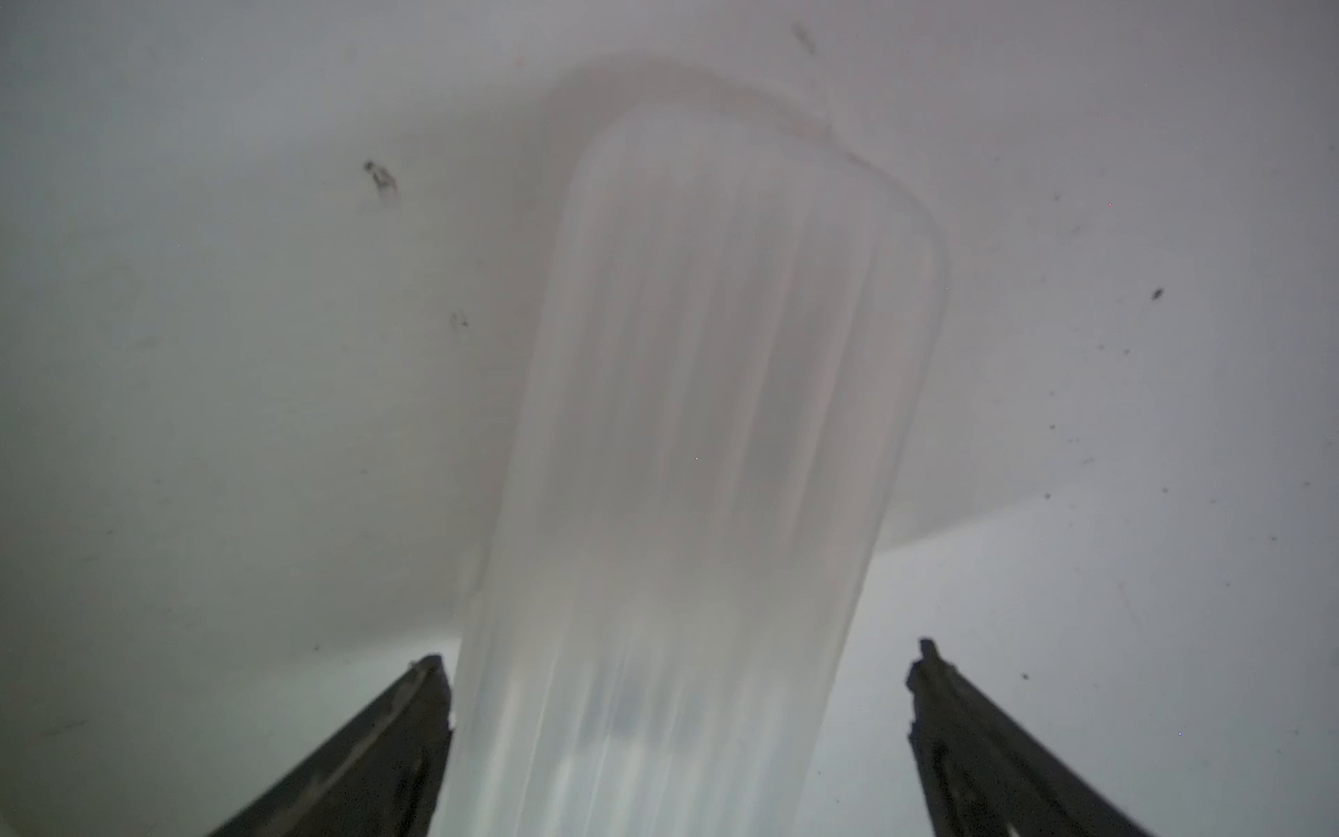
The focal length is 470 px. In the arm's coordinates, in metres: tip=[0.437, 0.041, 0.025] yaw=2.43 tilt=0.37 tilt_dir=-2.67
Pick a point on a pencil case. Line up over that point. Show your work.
Pencil case: at (697, 434)
Where the gripper would land: (679, 634)
Gap right in the image ≈ 0.003 m
Gap up in the image ≈ 0.045 m
Image right, in the arm's axes = (cos(yaw), sin(yaw)) = (cos(2.43), sin(2.43)) = (-0.757, 0.653)
Image up, in the arm's axes = (-sin(yaw), cos(yaw)) = (-0.653, -0.757)
Move = gap right × image right + gap up × image up = 0.003 × (-0.757, 0.653) + 0.045 × (-0.653, -0.757) = (-0.032, -0.032) m
New position = tip + move = (0.437, 0.041) + (-0.032, -0.032) = (0.405, 0.009) m
Length of the move = √((-0.032)² + (-0.032)²) = 0.045 m
Lined up already (within 0.02 m)? 0.045 ≥ 0.02, so no
